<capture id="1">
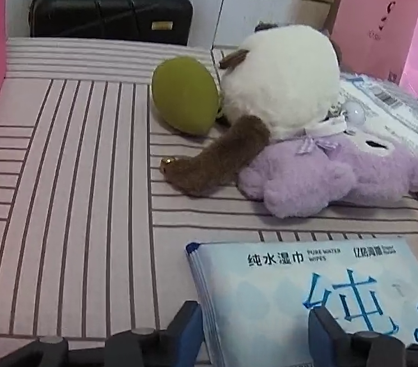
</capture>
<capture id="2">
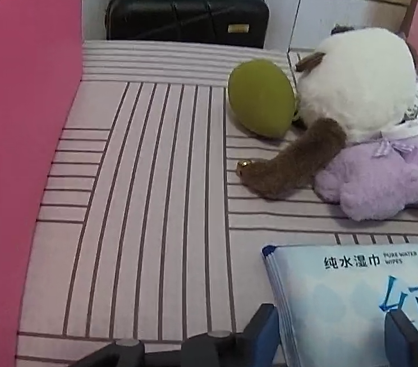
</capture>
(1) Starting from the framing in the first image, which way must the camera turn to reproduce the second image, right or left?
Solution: Left
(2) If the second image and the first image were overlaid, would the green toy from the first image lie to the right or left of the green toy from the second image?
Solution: Left
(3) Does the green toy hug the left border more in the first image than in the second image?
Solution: Yes
